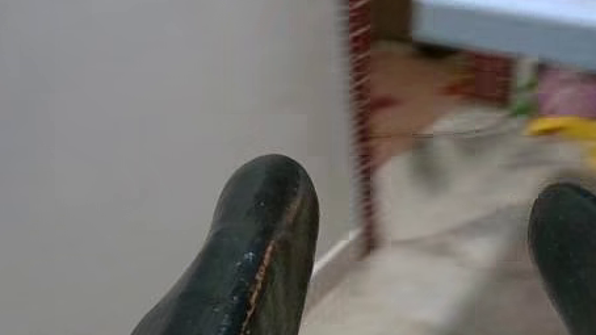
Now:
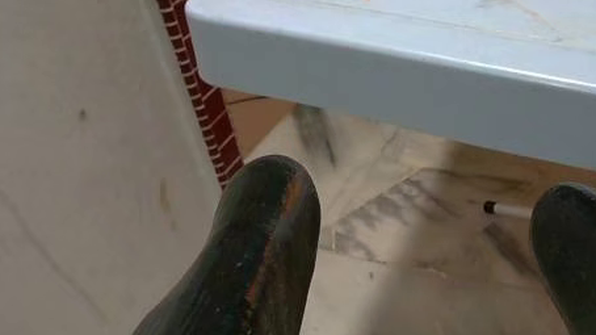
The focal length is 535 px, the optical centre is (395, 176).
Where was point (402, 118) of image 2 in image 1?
[525, 55]
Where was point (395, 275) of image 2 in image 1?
[484, 278]
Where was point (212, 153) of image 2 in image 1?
[352, 153]
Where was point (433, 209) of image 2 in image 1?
[520, 233]
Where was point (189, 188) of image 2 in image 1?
[332, 178]
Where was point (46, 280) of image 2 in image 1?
hidden
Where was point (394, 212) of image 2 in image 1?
[486, 232]
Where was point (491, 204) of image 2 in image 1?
hidden
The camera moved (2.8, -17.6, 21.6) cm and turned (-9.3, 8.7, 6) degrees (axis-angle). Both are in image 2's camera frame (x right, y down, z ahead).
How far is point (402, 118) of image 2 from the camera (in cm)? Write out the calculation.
Match in image 1: (525, 55)
Lens distortion: small
Without the rotation = (525, 55) rotated by (9.3, -8.7, -6) degrees = (428, -46)
Parallax in y = -46 - 118 = -164 px
Pixels from centre = -46 - 176 = -222 px
Depth = (focal length × move down - pixels from centre × move ahead) / parallax = (535 × (-17.6) - (-222) × 21.6) / (-164) = (-9416 - (-4795.2)) / (-164) = -4620.8 / (-164) = 28.2 cm
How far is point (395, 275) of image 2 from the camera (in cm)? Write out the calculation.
Match in image 1: (484, 278)
Lens distortion: small
Without the rotation = (484, 278) rotated by (9.3, -8.7, -6) degrees = (407, 184)
Parallax in y = 184 - 275 = -91 px
Pixels from centre = 184 - 176 = 8 px
Depth = (focal length × move down - pixels from centre × move ahead) / parallax = (535 × (-17.6) - 8 × 21.6) / (-91) = (-9416 - 172.8) / (-91) = -9588.8 / (-91) = 105.4 cm
